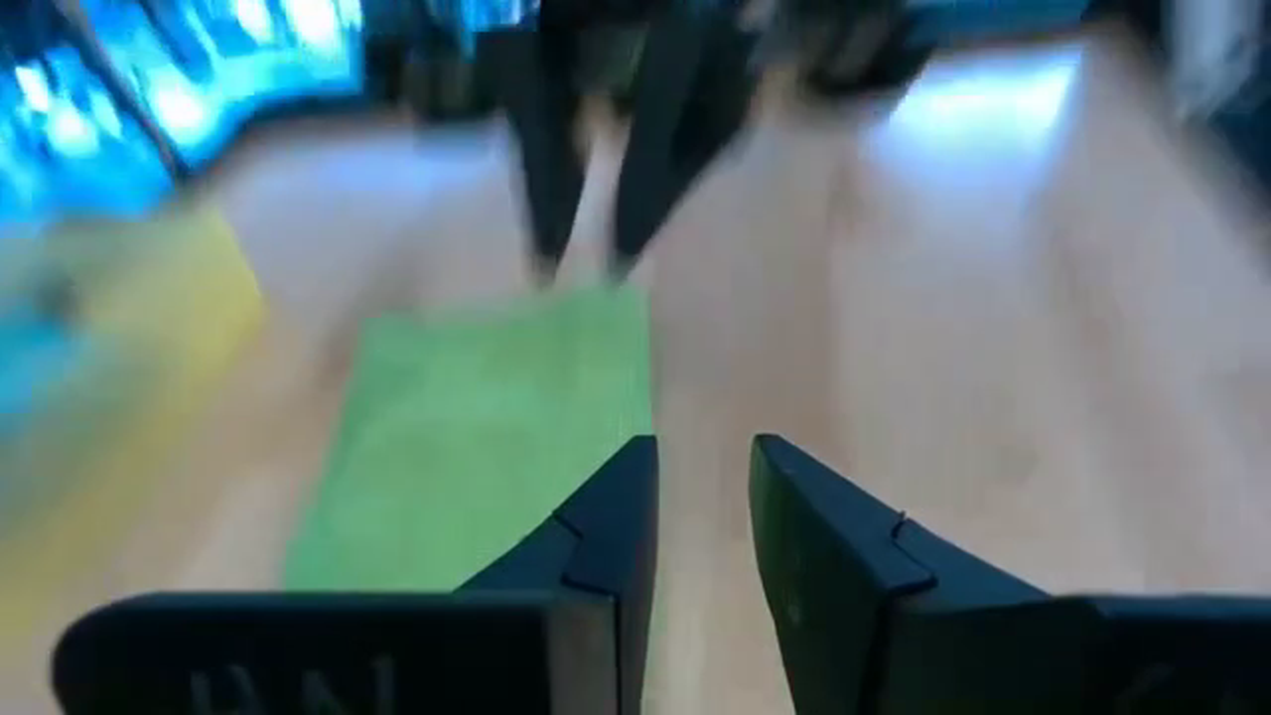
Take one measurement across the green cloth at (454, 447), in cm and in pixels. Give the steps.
Physical span ≈ 15.8 cm
Opposite edges: (329, 464), (650, 422)
Span in the image = √((650 − 329)² + (464 − 422)²) = 324 px
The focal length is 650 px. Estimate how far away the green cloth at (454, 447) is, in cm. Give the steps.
Depth = focal length × physical span ÷ span in the image = 650 × 15.8 ÷ 324 = 31.7 cm
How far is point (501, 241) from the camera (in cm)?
41.5
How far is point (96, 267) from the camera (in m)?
0.421
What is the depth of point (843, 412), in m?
0.275
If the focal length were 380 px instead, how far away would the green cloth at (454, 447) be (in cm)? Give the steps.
Depth = focal length × physical span ÷ span in the image = 380 × 15.8 ÷ 324 = 18.5 cm
